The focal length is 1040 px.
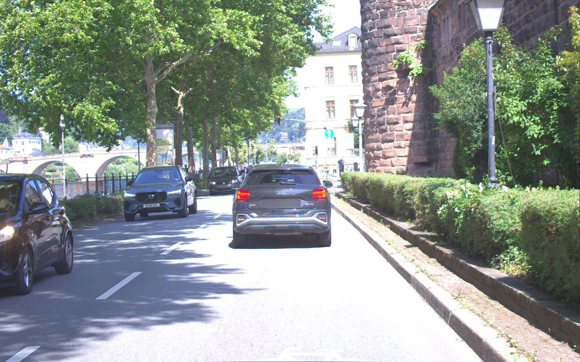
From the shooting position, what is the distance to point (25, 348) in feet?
28.6

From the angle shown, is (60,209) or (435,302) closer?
(435,302)

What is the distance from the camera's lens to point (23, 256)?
1258 cm

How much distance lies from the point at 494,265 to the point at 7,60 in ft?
144

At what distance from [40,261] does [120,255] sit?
16.3 feet

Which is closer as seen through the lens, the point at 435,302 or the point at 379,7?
the point at 435,302

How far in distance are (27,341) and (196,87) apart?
6686 cm

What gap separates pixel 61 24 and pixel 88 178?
7969mm

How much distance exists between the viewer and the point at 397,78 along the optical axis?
169 ft

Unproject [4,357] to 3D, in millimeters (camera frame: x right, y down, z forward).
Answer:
(-2311, 1459, 8433)

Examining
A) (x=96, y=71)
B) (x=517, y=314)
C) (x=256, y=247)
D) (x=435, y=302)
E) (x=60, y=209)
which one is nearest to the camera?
(x=517, y=314)

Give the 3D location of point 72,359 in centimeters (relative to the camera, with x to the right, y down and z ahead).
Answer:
(-172, 144, 824)

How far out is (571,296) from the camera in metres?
8.48

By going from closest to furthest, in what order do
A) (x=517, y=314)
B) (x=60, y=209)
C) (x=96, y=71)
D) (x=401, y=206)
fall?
(x=517, y=314) → (x=60, y=209) → (x=401, y=206) → (x=96, y=71)

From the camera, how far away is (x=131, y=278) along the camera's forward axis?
13.8 m

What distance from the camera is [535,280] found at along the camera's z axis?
9.93m

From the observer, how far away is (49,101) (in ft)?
187

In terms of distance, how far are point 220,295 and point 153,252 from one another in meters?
6.43

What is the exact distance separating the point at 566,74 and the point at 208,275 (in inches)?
545

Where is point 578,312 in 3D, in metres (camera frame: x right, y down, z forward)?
(2.21, 1.02, 7.89)

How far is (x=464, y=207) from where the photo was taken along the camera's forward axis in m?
13.4

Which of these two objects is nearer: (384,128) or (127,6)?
(127,6)

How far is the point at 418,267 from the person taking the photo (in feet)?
44.7
